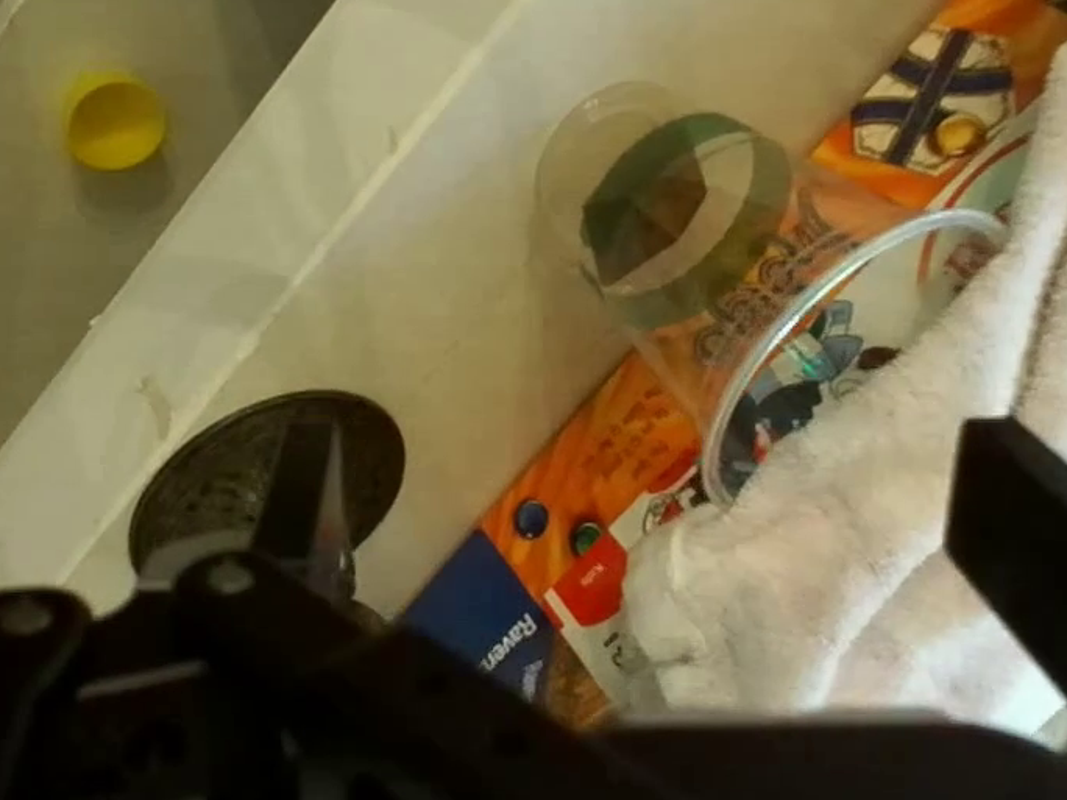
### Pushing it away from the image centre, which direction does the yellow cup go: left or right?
Left.

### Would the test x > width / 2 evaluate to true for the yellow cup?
No.

